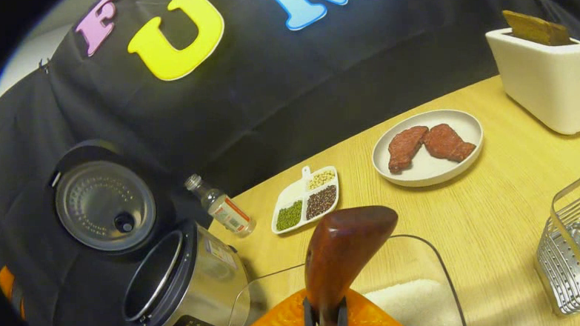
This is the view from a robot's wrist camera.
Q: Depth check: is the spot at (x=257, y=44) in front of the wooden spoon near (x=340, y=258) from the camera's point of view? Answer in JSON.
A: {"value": false}
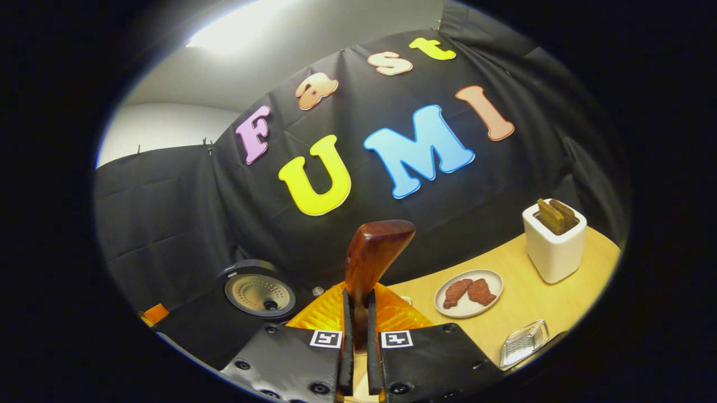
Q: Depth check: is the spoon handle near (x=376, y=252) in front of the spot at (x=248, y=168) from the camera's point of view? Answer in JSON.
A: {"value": true}
